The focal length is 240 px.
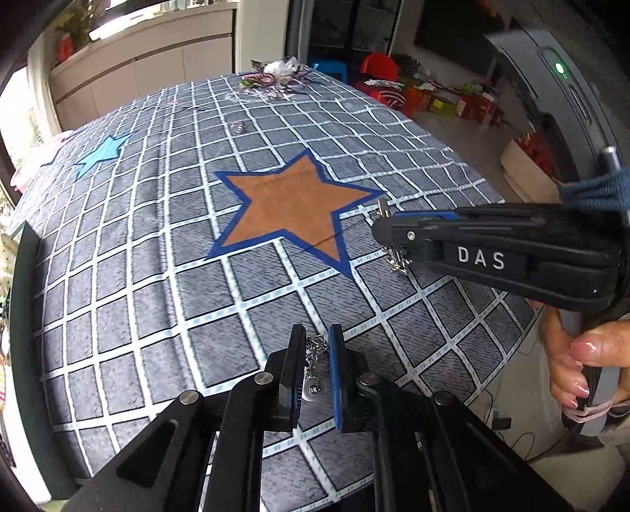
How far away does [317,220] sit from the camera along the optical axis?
0.189 m

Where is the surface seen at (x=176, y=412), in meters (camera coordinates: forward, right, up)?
(0.057, -0.044, -0.044)

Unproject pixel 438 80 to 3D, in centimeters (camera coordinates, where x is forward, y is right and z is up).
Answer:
(203.9, 148.7, 234.0)

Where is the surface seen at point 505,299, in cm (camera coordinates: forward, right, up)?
(17.3, 17.2, -2.8)

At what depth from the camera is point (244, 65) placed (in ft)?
3.147

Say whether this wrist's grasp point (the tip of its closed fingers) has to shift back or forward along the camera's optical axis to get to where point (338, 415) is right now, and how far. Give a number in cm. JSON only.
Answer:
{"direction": "back", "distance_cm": 6.0}

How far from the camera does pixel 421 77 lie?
1881 mm

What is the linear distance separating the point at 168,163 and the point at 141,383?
0.224 m

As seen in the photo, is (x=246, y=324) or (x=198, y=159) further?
(x=198, y=159)

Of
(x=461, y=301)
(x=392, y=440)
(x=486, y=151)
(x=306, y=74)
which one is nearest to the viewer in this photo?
(x=392, y=440)

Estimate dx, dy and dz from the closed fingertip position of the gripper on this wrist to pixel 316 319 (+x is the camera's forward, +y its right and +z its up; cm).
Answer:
(1.6, -0.1, 0.4)

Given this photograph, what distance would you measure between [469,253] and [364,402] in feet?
0.208

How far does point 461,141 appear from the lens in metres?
1.678

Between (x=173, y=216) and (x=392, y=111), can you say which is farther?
(x=392, y=111)

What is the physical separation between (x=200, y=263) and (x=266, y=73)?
0.459 metres

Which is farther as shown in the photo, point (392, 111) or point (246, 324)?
point (392, 111)

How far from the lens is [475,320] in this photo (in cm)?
16.0

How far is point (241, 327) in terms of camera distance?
13.7 cm

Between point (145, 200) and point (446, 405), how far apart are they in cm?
26.0

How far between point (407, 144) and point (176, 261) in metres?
0.317

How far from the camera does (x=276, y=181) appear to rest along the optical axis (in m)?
0.209

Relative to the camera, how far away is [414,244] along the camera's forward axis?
0.133 metres

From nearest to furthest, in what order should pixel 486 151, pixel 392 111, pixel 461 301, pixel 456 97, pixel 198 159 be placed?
pixel 461 301 < pixel 198 159 < pixel 392 111 < pixel 486 151 < pixel 456 97

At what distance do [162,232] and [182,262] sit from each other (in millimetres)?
40

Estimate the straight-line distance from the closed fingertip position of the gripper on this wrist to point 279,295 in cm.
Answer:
3.7

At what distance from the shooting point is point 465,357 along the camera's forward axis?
14.1cm

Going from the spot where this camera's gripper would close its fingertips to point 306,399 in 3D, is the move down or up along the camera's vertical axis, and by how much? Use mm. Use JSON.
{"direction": "down", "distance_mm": 37}
